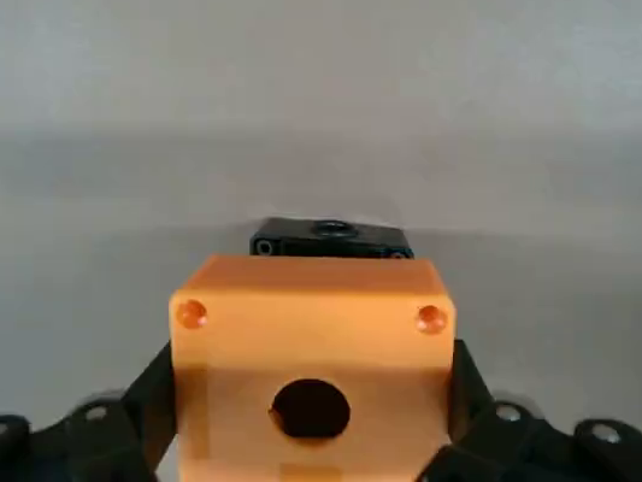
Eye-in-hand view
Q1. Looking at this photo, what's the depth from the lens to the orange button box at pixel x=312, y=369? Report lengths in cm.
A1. around 12.5 centimetres

